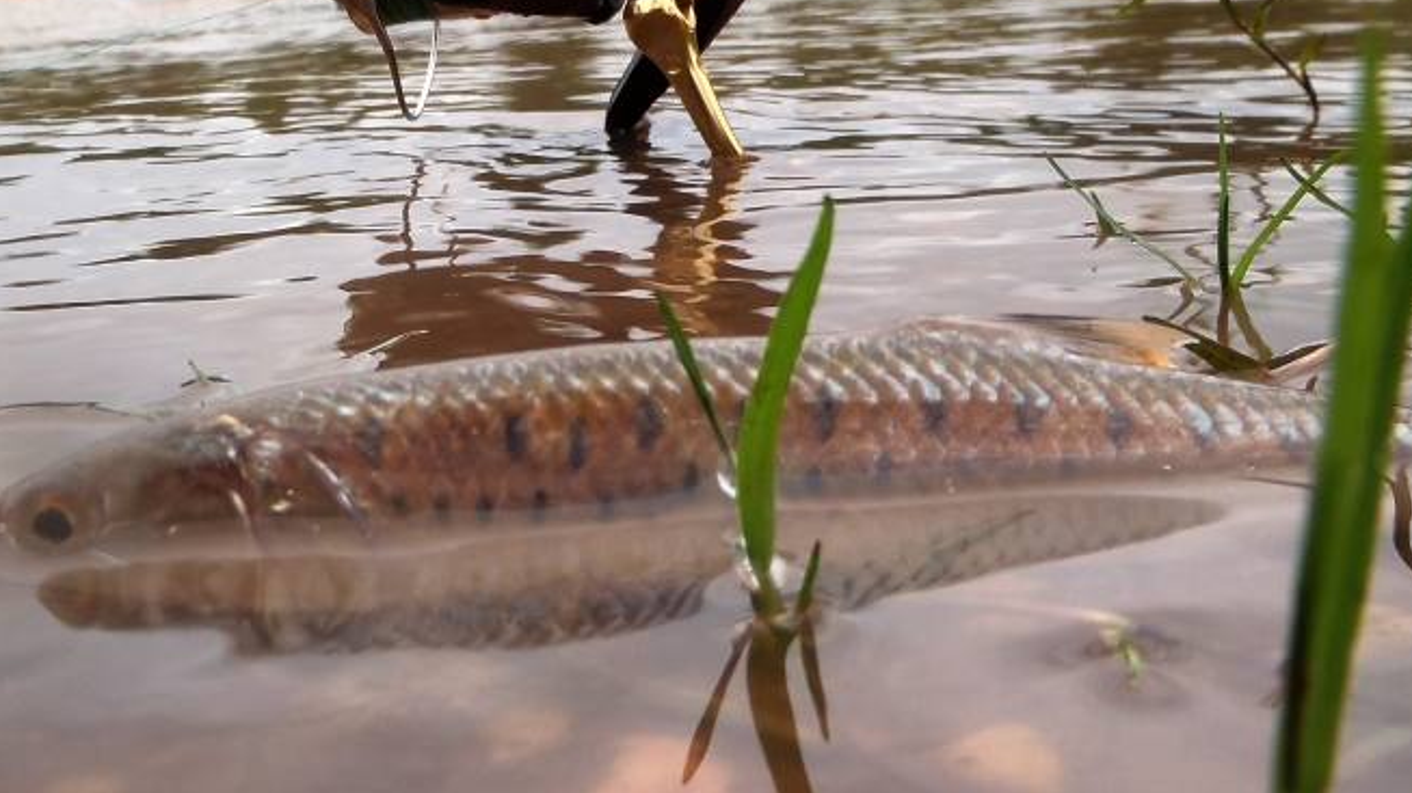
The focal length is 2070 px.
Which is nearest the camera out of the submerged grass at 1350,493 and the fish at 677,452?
the submerged grass

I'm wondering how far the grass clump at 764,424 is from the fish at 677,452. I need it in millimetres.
109 mm

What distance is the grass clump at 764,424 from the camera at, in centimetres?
33.2 cm

